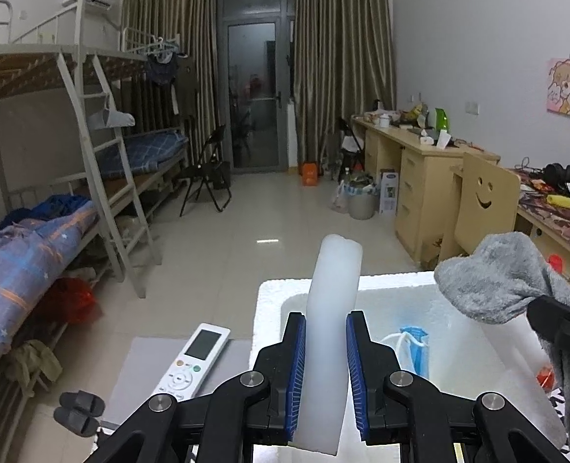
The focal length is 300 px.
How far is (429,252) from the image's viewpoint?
1.77 metres

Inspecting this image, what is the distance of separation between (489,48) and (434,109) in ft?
3.06

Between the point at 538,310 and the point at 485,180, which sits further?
the point at 485,180

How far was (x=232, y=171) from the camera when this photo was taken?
3.89m

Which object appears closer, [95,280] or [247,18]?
[95,280]

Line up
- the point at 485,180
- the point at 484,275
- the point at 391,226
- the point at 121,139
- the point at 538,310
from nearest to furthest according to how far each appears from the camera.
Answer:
the point at 538,310 → the point at 484,275 → the point at 485,180 → the point at 121,139 → the point at 391,226

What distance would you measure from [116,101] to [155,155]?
1176mm

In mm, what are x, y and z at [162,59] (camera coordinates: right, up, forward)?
(-1142, 1527, 2246)

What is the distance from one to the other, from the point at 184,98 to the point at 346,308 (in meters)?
3.41

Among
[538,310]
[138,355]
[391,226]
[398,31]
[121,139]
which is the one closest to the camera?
[538,310]

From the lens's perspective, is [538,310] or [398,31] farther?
[398,31]

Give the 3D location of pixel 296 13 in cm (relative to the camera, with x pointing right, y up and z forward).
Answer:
(4.2, 253.8, 285.4)

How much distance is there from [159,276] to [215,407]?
2.01 m

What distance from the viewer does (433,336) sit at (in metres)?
0.23

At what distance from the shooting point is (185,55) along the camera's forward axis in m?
2.95

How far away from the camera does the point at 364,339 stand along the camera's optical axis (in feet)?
0.32

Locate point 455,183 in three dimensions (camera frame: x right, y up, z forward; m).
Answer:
(0.771, 0.230, 1.217)

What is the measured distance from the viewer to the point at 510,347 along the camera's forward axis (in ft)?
0.49

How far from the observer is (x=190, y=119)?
3297 mm

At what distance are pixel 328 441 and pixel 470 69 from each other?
2.42 m

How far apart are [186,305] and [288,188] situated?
6.424 feet

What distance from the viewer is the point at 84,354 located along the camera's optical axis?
1.24 metres

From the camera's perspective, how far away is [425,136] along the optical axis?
1.70 meters
